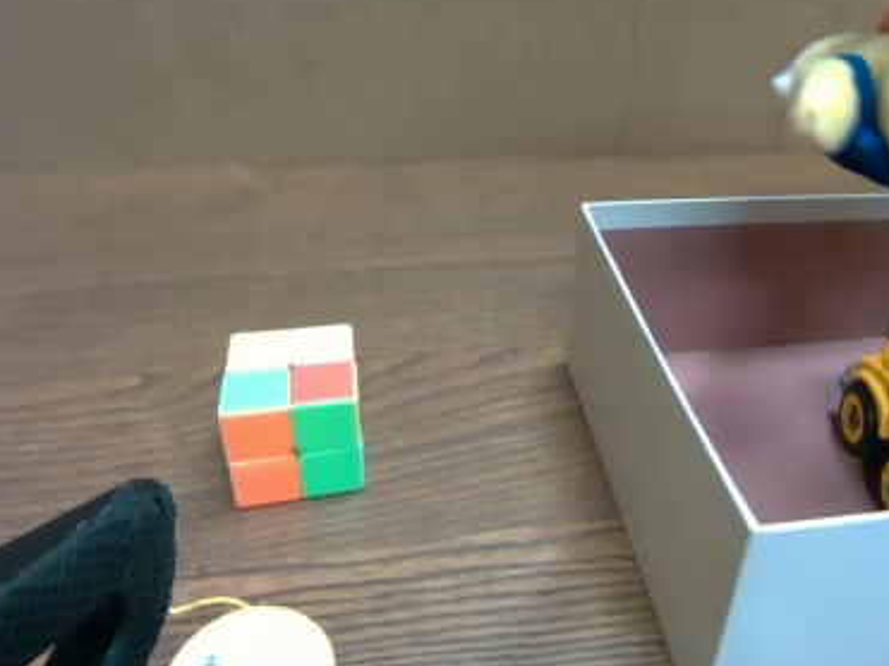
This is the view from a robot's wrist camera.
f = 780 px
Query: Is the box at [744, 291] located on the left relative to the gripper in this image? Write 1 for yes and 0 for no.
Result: 0
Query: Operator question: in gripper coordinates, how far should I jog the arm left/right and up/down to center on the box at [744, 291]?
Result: 0.095 metres to the right / 0.126 metres down
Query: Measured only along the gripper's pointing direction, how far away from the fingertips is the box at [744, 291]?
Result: 0.281 metres
